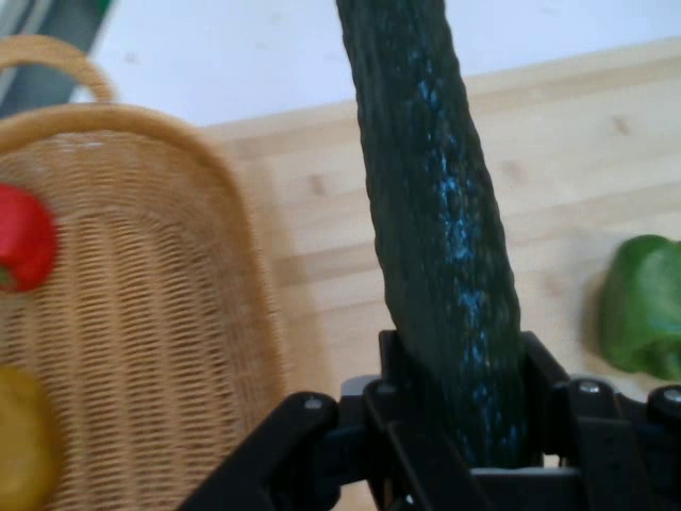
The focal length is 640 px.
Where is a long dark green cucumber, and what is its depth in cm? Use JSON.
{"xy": [441, 242], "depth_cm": 15.3}
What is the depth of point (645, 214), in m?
0.477
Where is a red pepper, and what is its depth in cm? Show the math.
Position in the image: (27, 226)
Edge pixels: (28, 193), (28, 290)
Apparent size = 290 - 193 = 97 px
True size ≈ 6.5 cm
Distance = focal length * true size / apparent size = 640 * 6.5 / 97 = 42.9 cm
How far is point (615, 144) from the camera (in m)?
0.508
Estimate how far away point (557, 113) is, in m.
0.526
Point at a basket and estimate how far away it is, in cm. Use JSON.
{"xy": [150, 335], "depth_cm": 43.6}
